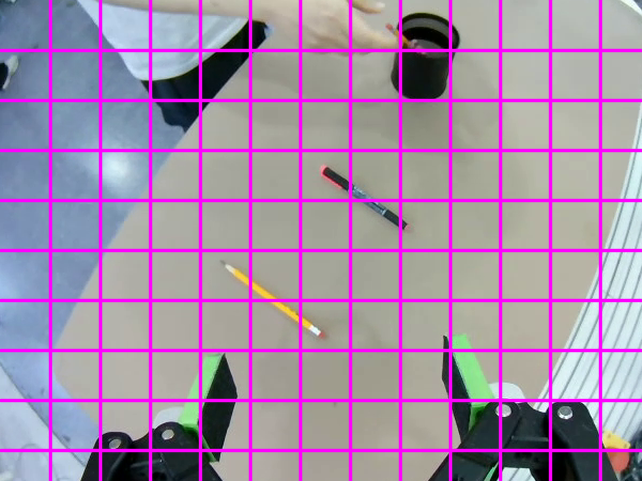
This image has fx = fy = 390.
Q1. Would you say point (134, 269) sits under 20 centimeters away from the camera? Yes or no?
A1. No

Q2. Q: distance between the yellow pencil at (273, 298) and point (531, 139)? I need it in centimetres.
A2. 42.0 centimeters

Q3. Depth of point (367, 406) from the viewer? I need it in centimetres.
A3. 43.1 centimeters

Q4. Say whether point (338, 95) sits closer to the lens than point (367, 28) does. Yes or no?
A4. No

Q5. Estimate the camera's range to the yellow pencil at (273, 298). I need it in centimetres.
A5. 46.6 centimeters

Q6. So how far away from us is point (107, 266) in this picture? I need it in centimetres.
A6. 50.8 centimeters

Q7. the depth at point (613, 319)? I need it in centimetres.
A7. 54.0 centimeters

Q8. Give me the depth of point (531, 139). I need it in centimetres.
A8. 48.9 centimeters

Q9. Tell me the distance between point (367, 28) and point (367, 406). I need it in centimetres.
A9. 43.1 centimeters

